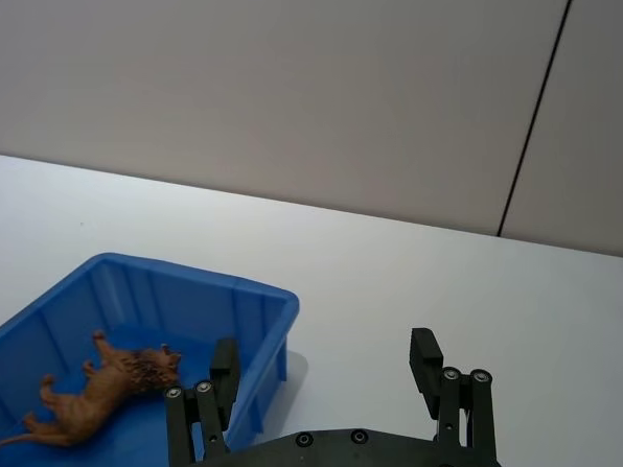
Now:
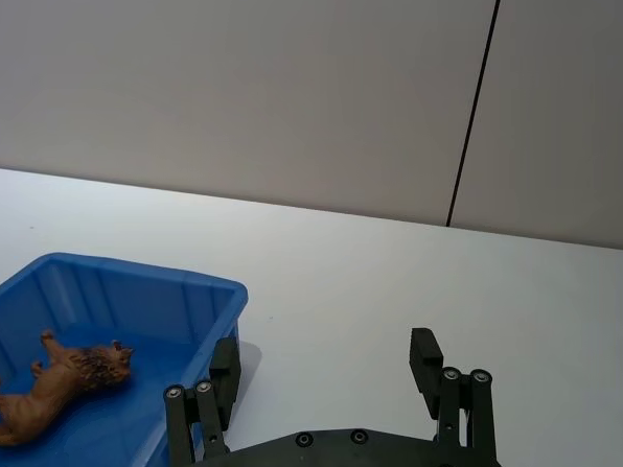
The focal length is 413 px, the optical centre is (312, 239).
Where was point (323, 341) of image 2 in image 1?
[371, 353]
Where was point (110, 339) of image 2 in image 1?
[159, 342]
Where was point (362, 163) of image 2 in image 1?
[410, 168]
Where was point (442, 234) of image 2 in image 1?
[493, 244]
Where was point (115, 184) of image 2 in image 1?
[160, 182]
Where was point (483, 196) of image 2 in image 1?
[538, 207]
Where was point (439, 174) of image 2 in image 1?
[492, 183]
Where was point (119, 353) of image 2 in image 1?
[168, 358]
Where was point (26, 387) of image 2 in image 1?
[79, 387]
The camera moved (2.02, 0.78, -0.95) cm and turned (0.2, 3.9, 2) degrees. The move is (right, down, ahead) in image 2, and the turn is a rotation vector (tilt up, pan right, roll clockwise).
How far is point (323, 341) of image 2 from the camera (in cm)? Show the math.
Same point in image 1: (371, 353)
Lens distortion: small
Without the rotation = (371, 353) rotated by (-0.2, -3.9, -2) degrees = (347, 352)
Parallax in x = 347 − 323 = 24 px
Pixels from centre = 347 − 312 = 35 px
Depth = (focal length × move right − pixels from centre × move ahead) / parallax = (413 × 2.02 − 35 × (-0.95)) / 24 = (834.26 − (-33.25)) / 24 = 867.51 / 24 = 36.1 cm
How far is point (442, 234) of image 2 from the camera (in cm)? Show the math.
Same point in image 1: (493, 244)
Lens distortion: small
Without the rotation = (493, 244) rotated by (-0.2, -3.9, -2) degrees = (461, 240)
Parallax in x = 461 − 442 = 19 px
Pixels from centre = 461 − 312 = 149 px
Depth = (focal length × move right − pixels from centre × move ahead) / parallax = (413 × 2.02 − 149 × (-0.95)) / 19 = (834.26 − (-141.55)) / 19 = 975.81 / 19 = 51.4 cm
